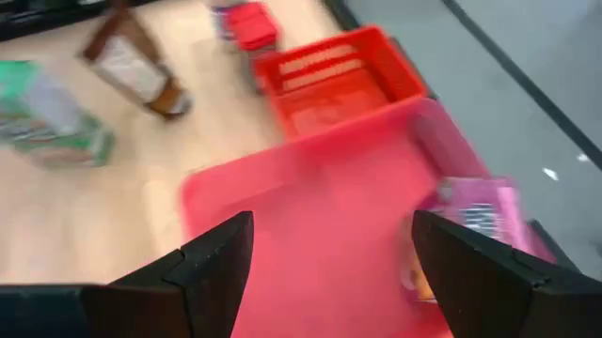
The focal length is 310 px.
the purple Raisin Bran box at pixel x=470, y=218 L-R distance from jaws: right: 3.5 in
TCP to the purple Raisin Bran box at pixel x=470, y=218 along tool axis: 2.5 in
